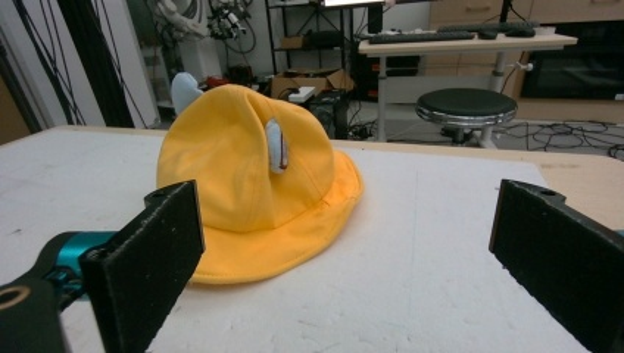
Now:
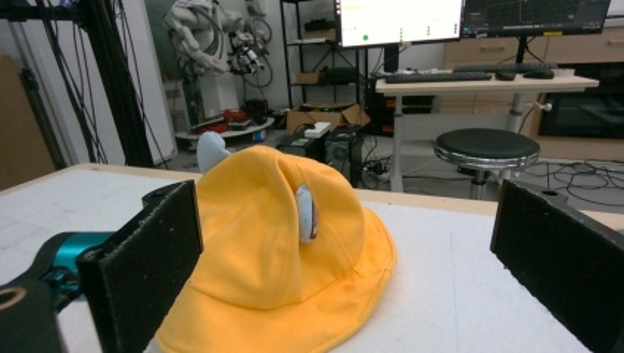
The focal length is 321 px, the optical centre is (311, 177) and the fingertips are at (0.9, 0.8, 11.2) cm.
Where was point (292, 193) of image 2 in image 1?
[261, 126]
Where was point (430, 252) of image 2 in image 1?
[396, 187]
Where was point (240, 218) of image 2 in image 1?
[214, 151]
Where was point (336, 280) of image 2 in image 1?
[307, 209]
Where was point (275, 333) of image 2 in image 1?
[250, 251]
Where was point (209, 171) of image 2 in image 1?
[184, 111]
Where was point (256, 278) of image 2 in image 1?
[230, 202]
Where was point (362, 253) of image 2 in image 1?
[332, 187]
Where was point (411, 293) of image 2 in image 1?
[375, 219]
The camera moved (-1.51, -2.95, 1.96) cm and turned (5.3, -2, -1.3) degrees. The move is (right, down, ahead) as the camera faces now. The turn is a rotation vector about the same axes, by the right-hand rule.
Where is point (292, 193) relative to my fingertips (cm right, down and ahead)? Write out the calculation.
Same point in image 1: (261, 126)
Lens distortion: small
With the camera's turn undone = (261, 126) rotated by (-5.3, 2, 1.3) degrees = (274, 155)
Shift in y = 155 - 193 = -38 px
Pixels from centre = 155 - 177 = -22 px
Depth = (focal length * move down - pixels from centre * move ahead) / shift = (321 * (-2.95) - (-22) * 1.96) / (-38) = (-946.95 - (-43.12)) / (-38) = -903.83 / (-38) = 23.8 cm
Right of the camera = (x - centre x) * depth / focal length = (292 - 311) * 23.8 / 321 = -1.4 cm
Down from the camera = (y - centre y) * depth / focal length = (193 - 177) * 23.8 / 321 = 1.2 cm
From the fingertips = (right, down, depth) - fingertips = (-1.4, 1.2, 23.8) - (0.9, 0.8, 11.2) = (-2.3, 0.4, 12.6) cm
Would the fingertips close on that exact spot? no
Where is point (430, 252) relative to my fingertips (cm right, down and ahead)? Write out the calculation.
Same point in image 1: (396, 187)
Lens distortion: small
With the camera's turn undone = (396, 187) rotated by (-5.3, 2, 1.3) degrees = (408, 219)
Shift in y = 219 - 252 = -33 px
Pixels from centre = 219 - 177 = 42 px
Depth = (focal length * move down - pixels from centre * move ahead) / shift = (321 * (-2.95) - 42 * 1.96) / (-33) = (-946.95 - 82.32) / (-33) = -1029.27 / (-33) = 31.2 cm
Right of the camera = (x - centre x) * depth / focal length = (430 - 311) * 31.2 / 321 = 11.6 cm
Down from the camera = (y - centre y) * depth / focal length = (252 - 177) * 31.2 / 321 = 7.3 cm
From the fingertips = (right, down, depth) - fingertips = (11.6, 7.3, 31.2) - (0.9, 0.8, 11.2) = (10.7, 6.5, 20.0) cm
Would the fingertips close on that exact spot? no
